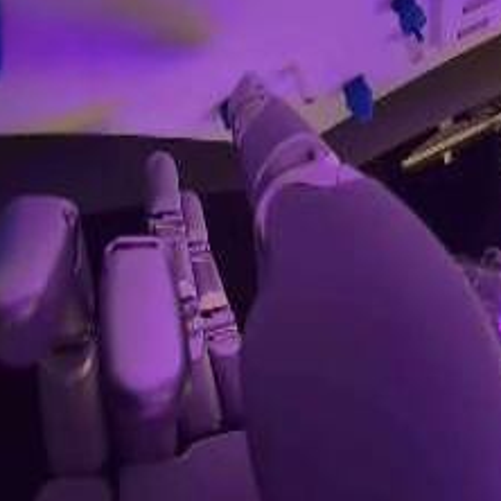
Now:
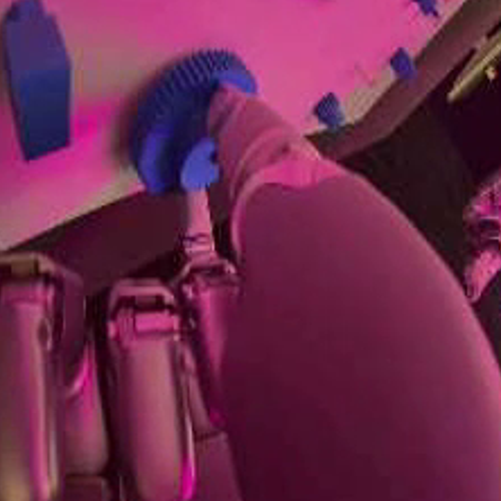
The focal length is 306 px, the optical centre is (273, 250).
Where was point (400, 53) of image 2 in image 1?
[360, 81]
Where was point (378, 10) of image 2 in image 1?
out of view
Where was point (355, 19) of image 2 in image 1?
out of view
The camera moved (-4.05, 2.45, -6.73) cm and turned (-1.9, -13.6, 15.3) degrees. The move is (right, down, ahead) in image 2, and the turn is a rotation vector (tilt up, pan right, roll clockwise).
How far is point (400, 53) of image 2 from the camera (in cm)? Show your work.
In image 1: (360, 81)
Lens distortion: too large to triangulate
Estimated depth ~ 25.2 cm
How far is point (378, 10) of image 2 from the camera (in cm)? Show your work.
In image 1: out of view, so can't triangulate
Estimated depth ~ 16.6 cm
